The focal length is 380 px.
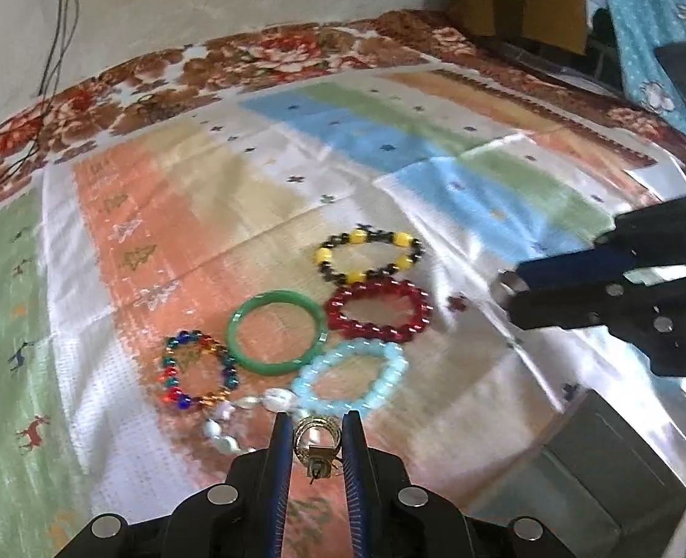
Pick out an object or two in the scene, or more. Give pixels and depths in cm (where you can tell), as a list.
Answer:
- green bangle (276, 341)
- striped cloth (2, 327): 25.8 cm
- small gold ring (318, 443)

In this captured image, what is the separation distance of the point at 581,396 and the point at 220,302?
256 millimetres

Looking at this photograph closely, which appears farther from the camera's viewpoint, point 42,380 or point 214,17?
point 214,17

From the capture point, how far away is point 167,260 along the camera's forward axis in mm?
322

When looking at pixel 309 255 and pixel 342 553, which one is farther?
pixel 309 255

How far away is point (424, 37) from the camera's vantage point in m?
0.968

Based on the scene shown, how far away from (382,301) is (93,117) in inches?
29.43

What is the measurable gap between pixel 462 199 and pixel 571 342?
200 mm

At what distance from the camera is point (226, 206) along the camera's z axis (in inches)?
15.00

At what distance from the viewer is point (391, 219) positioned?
0.361 metres

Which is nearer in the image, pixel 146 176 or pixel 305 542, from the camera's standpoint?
pixel 305 542

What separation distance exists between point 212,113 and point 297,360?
54.1 cm

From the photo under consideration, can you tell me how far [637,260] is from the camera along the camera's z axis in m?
0.133

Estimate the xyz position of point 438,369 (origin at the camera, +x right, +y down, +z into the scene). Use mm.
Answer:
(65, 59, 244)

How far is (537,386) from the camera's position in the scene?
22.6 cm

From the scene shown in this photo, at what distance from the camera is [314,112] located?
58.5 centimetres

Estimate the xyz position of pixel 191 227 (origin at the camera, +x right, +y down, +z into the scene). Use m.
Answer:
(-0.151, -0.055, 0.357)

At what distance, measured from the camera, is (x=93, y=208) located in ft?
1.300
